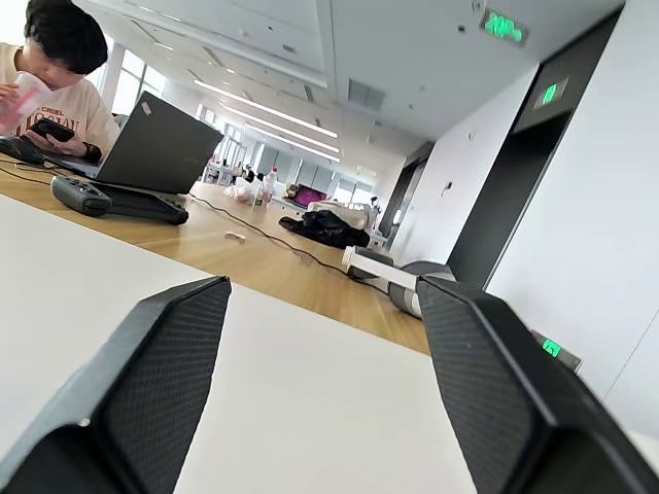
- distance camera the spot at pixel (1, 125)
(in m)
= 0.80
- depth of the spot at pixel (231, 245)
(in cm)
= 62
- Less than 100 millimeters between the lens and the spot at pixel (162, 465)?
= Yes.
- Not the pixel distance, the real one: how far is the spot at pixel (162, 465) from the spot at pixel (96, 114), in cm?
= 130
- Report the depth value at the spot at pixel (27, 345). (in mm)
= 196
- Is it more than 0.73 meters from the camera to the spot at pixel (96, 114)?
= Yes.
